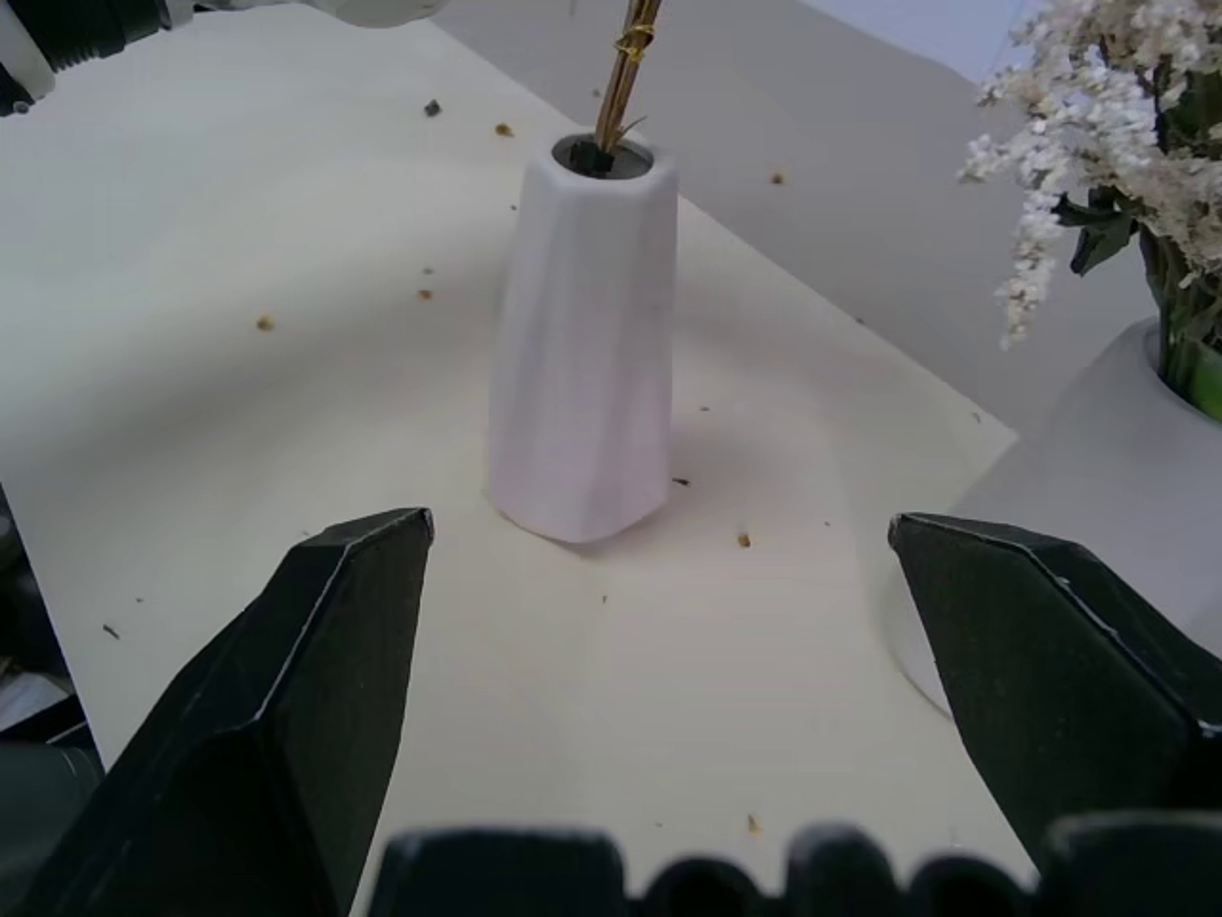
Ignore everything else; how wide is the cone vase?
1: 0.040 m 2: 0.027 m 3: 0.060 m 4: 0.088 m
3
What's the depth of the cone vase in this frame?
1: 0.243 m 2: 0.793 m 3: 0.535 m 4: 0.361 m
1
